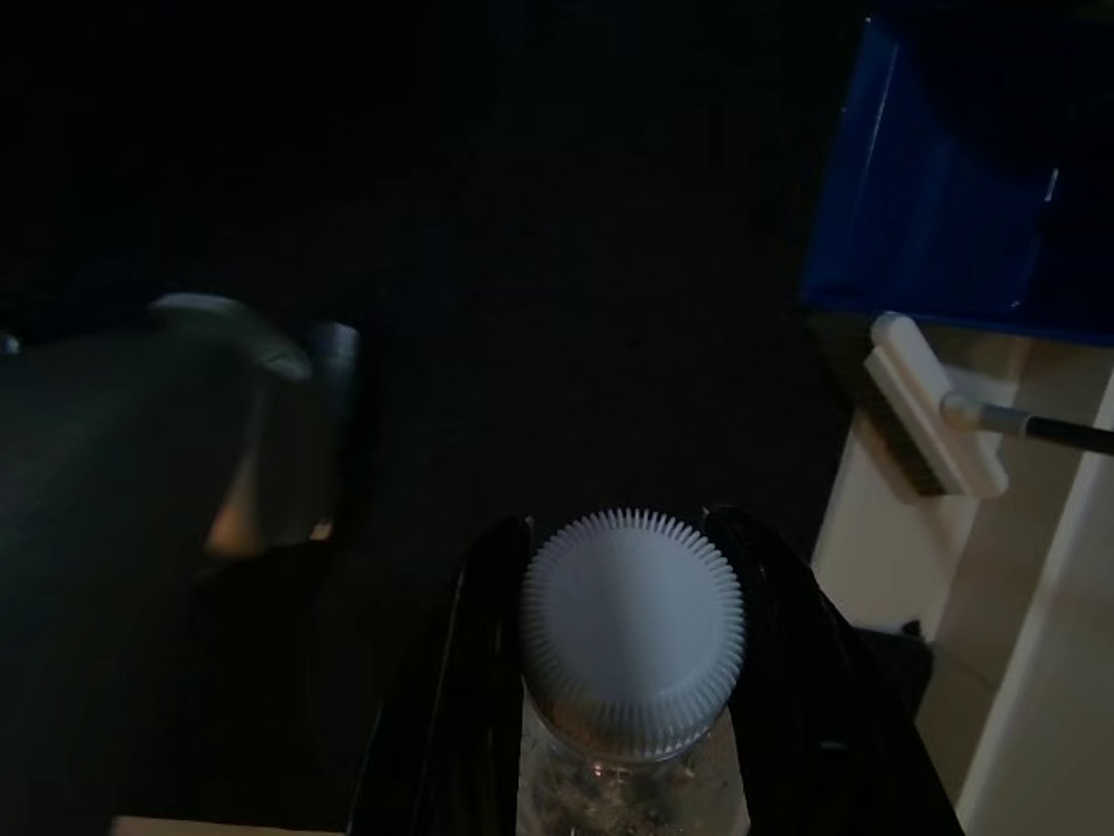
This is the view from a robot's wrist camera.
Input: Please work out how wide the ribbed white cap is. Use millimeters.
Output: 24
